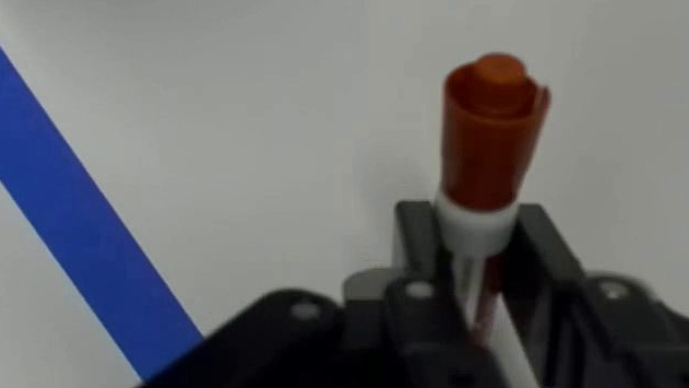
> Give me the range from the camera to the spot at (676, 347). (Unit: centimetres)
Approximately 10.7 centimetres
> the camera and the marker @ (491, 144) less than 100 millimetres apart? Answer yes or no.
No
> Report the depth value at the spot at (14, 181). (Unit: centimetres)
Approximately 23.2 centimetres
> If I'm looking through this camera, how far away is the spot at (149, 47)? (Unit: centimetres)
Approximately 22.2 centimetres
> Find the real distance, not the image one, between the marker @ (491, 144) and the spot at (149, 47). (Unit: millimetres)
Approximately 120 millimetres
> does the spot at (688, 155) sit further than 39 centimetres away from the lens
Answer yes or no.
No
